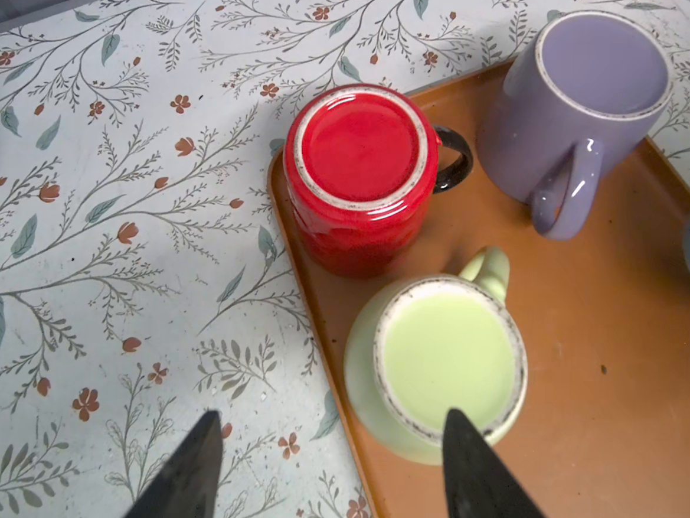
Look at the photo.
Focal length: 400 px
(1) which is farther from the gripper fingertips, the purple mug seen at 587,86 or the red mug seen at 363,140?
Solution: purple mug
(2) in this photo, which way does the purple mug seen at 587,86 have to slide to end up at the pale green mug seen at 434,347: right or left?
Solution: left
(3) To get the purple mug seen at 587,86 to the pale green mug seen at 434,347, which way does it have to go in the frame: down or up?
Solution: down
